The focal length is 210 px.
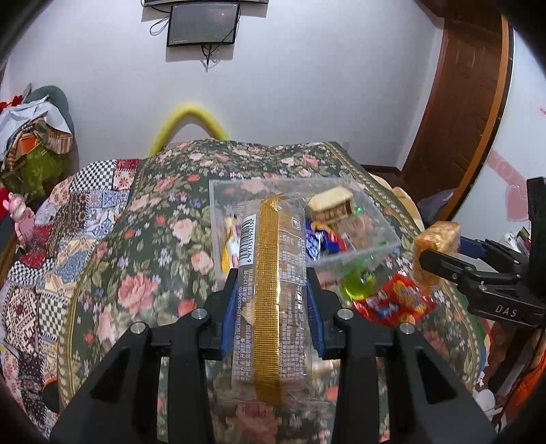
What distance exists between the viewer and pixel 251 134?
4.596ft

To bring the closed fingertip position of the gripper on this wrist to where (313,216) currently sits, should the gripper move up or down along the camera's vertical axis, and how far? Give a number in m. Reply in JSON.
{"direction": "up", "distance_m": 0.041}

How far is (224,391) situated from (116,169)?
0.83m

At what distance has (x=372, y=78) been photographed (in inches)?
50.43

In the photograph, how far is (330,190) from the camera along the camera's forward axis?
353 mm

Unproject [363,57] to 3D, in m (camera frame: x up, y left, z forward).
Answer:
(1.247, -0.683, 1.138)

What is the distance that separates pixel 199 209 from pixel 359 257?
0.27 meters

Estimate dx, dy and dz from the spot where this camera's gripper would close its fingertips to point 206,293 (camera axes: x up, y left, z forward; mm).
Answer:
(-60, 87, 120)

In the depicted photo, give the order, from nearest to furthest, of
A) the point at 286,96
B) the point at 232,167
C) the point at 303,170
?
the point at 232,167 < the point at 303,170 < the point at 286,96

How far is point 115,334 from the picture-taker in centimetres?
18.1

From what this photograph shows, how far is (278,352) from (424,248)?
14.6 cm

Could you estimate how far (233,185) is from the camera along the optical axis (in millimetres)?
307

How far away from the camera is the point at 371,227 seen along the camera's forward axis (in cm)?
31.6

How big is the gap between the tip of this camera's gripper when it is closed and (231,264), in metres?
0.11

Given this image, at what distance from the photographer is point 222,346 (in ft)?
0.21

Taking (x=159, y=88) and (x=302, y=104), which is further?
(x=302, y=104)

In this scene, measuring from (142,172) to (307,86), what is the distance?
1.23 metres

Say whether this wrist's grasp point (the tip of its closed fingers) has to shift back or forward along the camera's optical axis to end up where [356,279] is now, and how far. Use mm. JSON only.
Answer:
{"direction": "forward", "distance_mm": 127}

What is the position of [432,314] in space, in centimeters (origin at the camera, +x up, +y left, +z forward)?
(-15.1, -25.5, 24.1)

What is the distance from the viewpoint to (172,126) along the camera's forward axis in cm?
115.1

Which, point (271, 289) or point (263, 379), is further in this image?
point (271, 289)

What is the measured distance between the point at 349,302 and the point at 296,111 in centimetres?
142.9

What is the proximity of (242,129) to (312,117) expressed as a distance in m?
0.53

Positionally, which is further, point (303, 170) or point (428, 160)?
point (428, 160)

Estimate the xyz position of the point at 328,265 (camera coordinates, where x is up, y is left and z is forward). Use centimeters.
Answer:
(-5.2, -6.4, 23.7)

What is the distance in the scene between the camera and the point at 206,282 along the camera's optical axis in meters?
0.26

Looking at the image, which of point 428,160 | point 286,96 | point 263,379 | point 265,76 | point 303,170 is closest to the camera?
point 263,379
